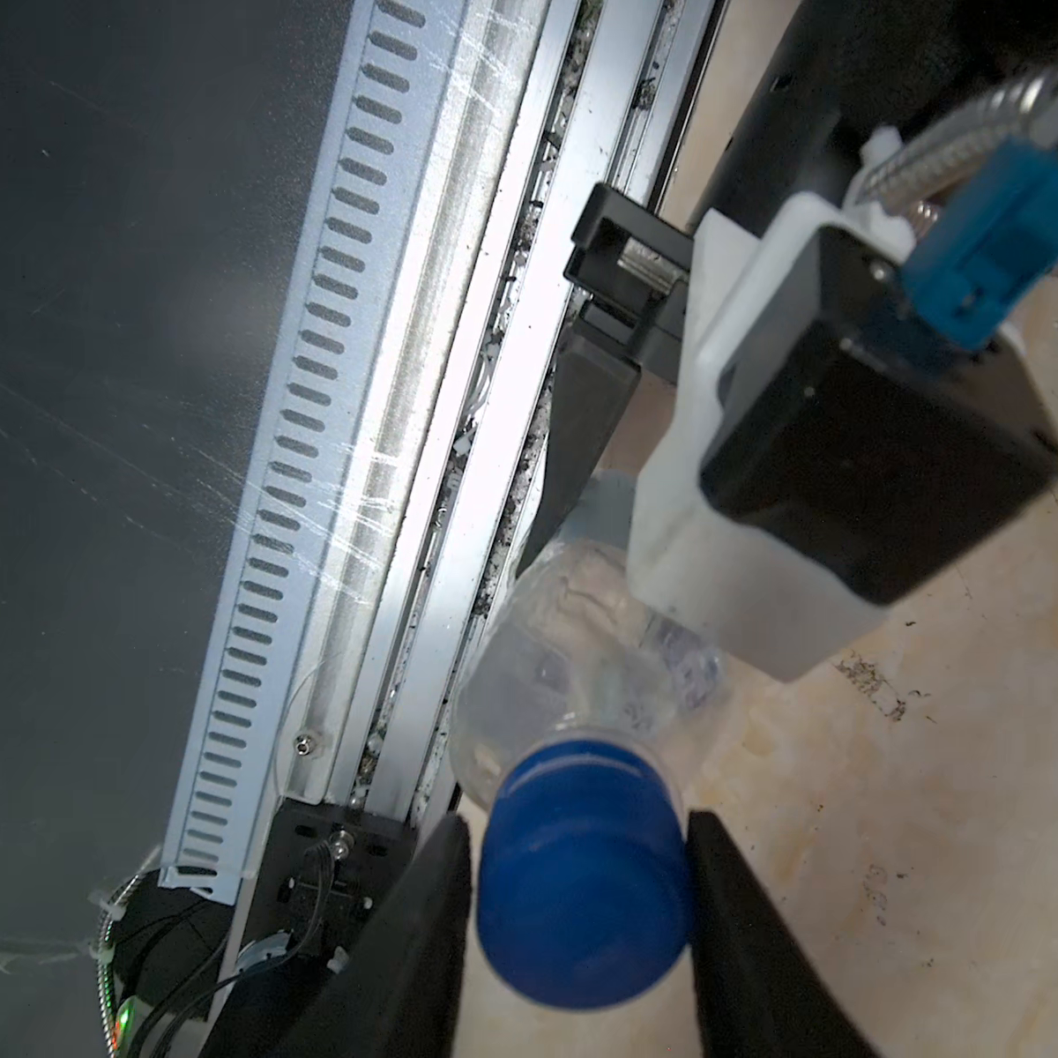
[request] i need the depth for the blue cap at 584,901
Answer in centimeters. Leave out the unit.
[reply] 8.0
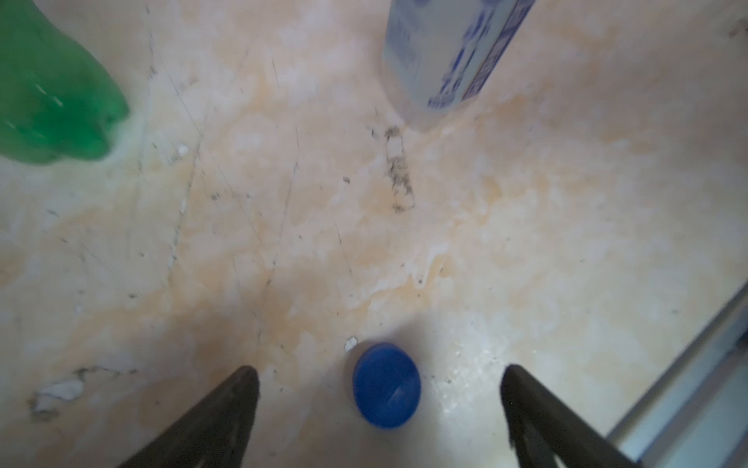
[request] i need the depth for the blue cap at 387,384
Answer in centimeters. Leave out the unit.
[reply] 12.0
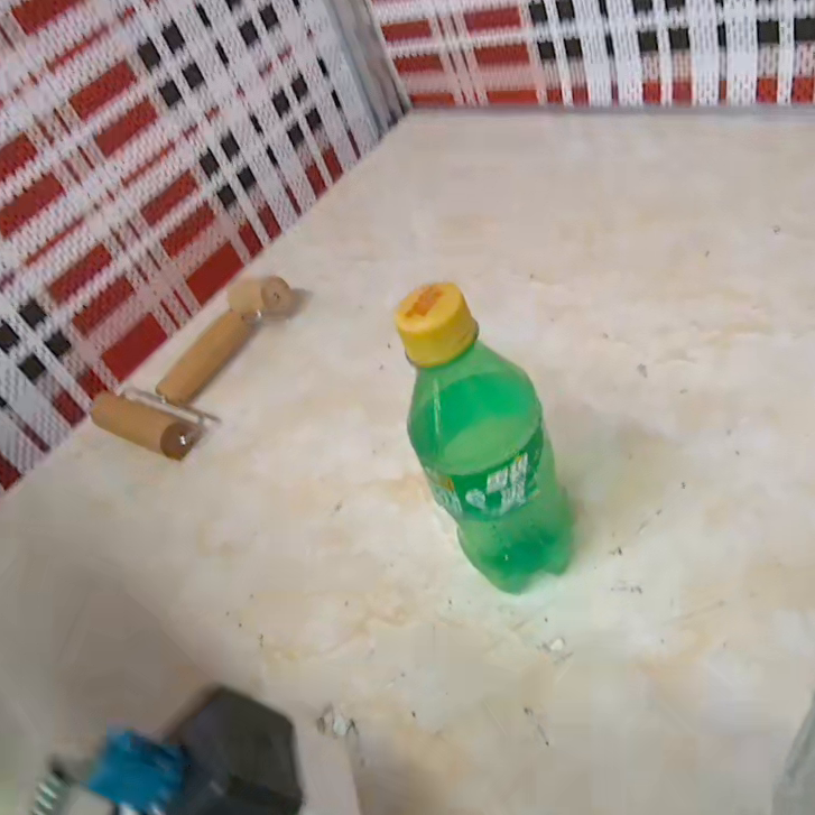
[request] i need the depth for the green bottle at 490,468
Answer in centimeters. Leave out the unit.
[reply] 32.9
